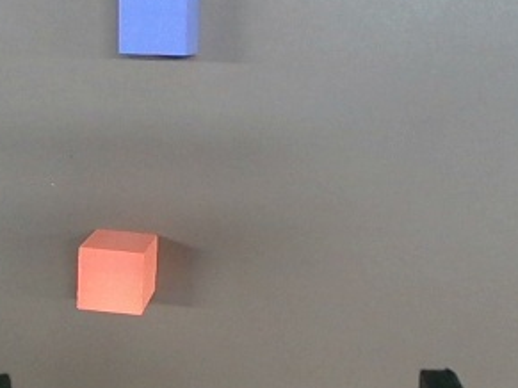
Given a maximum jaw aperture of 0.05 m, is the orange block at (118,258) too wide to be grasped between the jaws? Answer yes or no.
Yes
From the small sky-blue matte foam cube at (157,13) to the orange block at (118,258): what is the 3D move in camera-relative left/right, up/down and forward/back? Answer in meters.
Left 0.042 m, down 0.219 m and forward 0.041 m
